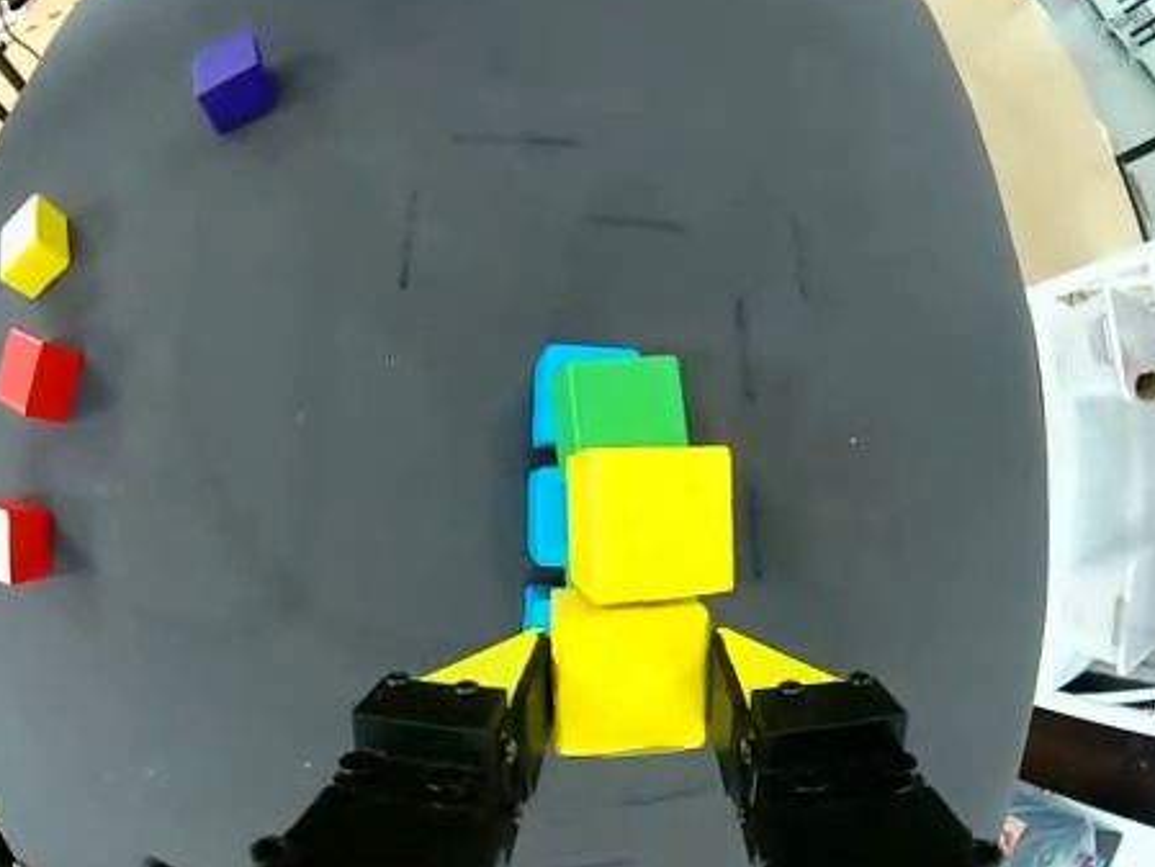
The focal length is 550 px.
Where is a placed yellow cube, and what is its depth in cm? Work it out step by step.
Pixel: (652, 520)
Edge pixels: (650, 446), (650, 603)
Size in the image = 603 - 446 = 157 px
Real size ≈ 3.1 cm
Depth = focal length · real size / size in the image = 550 · 3.1 / 157 = 10.9 cm
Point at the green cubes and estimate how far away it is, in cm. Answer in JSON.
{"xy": [626, 397], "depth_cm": 13.6}
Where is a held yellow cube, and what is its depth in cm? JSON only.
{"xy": [628, 713], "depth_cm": 10.4}
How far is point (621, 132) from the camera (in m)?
0.207
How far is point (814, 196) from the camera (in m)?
0.232
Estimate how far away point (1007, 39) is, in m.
1.588
